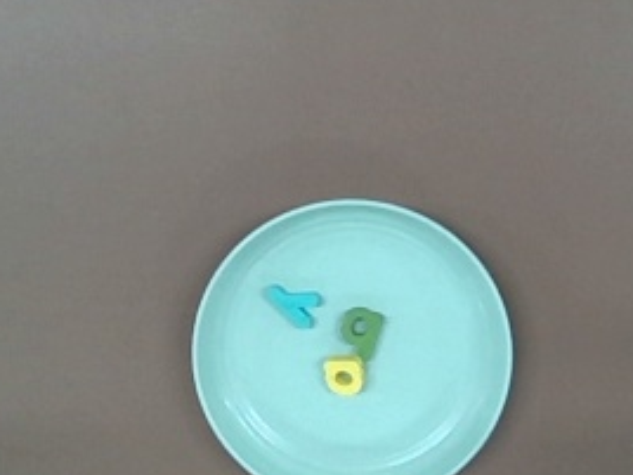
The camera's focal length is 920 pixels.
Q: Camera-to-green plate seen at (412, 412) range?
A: I'd estimate 58.4 cm.
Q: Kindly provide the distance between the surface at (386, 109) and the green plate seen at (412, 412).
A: Around 19.3 cm, point to point.
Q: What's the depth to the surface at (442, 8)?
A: Depth: 55.1 cm.
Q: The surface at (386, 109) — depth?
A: Roughly 56.3 cm from the viewpoint.
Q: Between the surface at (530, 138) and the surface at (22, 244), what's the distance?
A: Straight line: 32.9 cm.
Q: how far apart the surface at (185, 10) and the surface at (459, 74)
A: Around 17.1 cm.
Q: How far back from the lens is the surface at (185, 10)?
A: Estimated at 56.6 cm.
